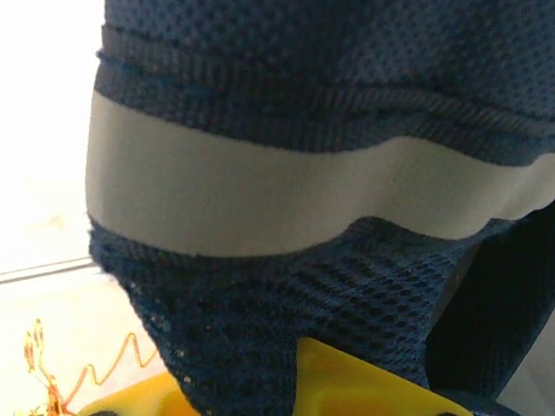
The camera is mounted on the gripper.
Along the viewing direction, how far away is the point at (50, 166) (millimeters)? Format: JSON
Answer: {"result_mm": 622}
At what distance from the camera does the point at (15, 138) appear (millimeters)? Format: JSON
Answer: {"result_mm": 555}
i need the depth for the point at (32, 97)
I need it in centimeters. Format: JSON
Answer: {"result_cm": 51.2}
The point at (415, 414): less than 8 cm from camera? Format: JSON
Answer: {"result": true}
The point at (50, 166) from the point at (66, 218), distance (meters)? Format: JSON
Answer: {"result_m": 0.145}
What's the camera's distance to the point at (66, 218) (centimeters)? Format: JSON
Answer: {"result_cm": 74.4}
